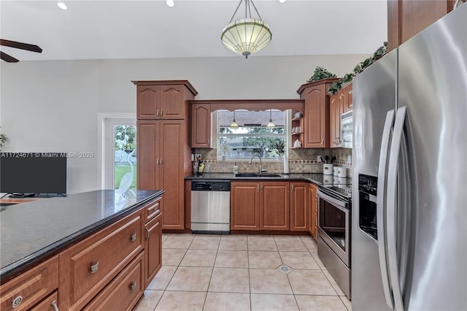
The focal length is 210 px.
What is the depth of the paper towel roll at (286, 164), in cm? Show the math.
Edge pixels: (285, 156), (286, 173)
Actual size ≈ 33.1 cm
Size in the image = √((286 − 285)² + (173 − 156)²) = 17 px
Distance from the camera = focal length × actual size / size in the image = 210 × 33.1 / 17 = 408.9 cm
